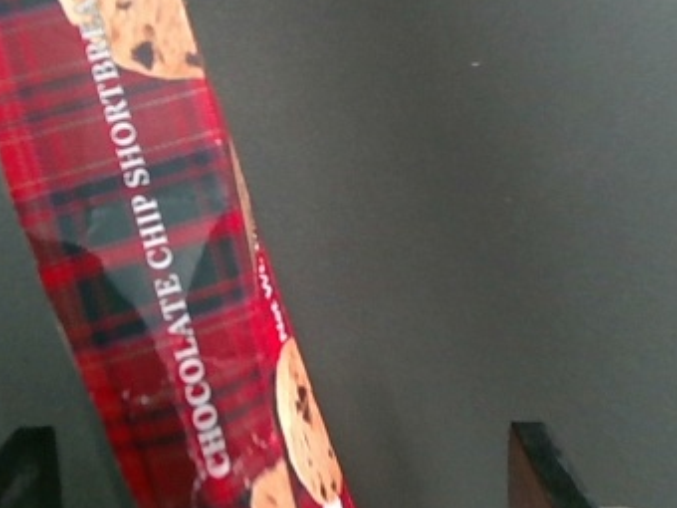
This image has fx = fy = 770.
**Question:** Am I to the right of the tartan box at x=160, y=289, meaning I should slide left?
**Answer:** yes

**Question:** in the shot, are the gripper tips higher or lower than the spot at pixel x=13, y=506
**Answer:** higher

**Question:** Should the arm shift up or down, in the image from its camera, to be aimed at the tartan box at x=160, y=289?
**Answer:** up

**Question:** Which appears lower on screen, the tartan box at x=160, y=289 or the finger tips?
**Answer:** the finger tips

